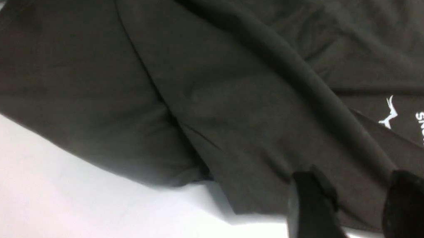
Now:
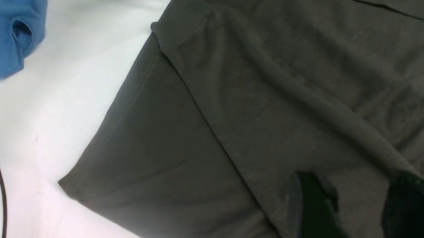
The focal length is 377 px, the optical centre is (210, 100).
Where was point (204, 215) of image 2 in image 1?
[103, 109]
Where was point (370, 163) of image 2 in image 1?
[278, 72]
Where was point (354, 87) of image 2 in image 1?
[273, 5]
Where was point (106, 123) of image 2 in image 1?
[4, 11]
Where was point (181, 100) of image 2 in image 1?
out of view
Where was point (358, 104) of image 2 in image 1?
[274, 20]
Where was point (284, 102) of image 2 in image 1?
[204, 11]
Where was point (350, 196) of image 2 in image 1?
[254, 98]
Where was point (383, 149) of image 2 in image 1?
[291, 60]
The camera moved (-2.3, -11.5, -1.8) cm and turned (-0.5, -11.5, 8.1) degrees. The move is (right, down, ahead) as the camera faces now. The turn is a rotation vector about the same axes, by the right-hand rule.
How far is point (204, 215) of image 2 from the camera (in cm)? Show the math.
Same point in image 1: (103, 109)
Lens distortion: small
With the camera's turn undone = (103, 109) rotated by (0.5, 11.5, -8.1) degrees = (183, 115)
Parallax in y = 115 - 215 = -100 px
Pixels from centre = 115 - 100 = 15 px
Depth = (focal length * move down - pixels from centre * move ahead) / parallax = (377 * (-11.5) - 15 * (-1.8)) / (-100) = (-4335.5 - (-27)) / (-100) = -4308.5 / (-100) = 43.1 cm
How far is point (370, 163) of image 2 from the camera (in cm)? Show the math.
Same point in image 1: (278, 72)
Lens distortion: small
With the camera's turn undone = (278, 72) rotated by (0.5, 11.5, -8.1) degrees = (355, 52)
Parallax in y = 52 - 163 = -111 px
Pixels from centre = 52 - 100 = -48 px
Depth = (focal length * move down - pixels from centre * move ahead) / parallax = (377 * (-11.5) - (-48) * (-1.8)) / (-111) = (-4335.5 - 86.4) / (-111) = -4421.9 / (-111) = 39.8 cm
